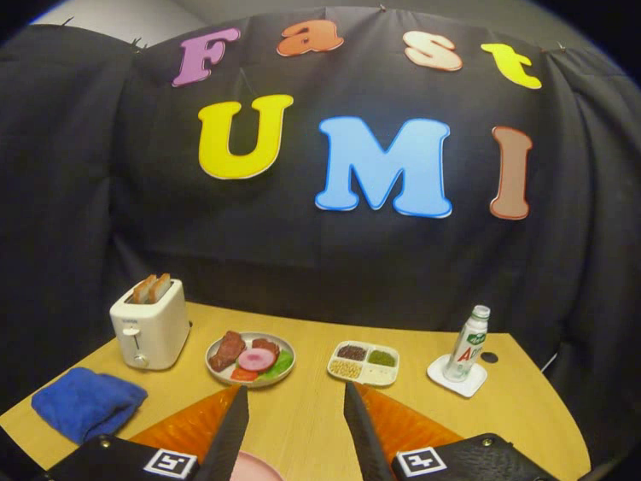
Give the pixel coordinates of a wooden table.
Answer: (305, 437)
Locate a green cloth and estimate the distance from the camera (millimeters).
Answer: No green cloth in this image
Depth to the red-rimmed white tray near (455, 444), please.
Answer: No red-rimmed white tray in this image
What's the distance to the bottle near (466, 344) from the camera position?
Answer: 473 mm
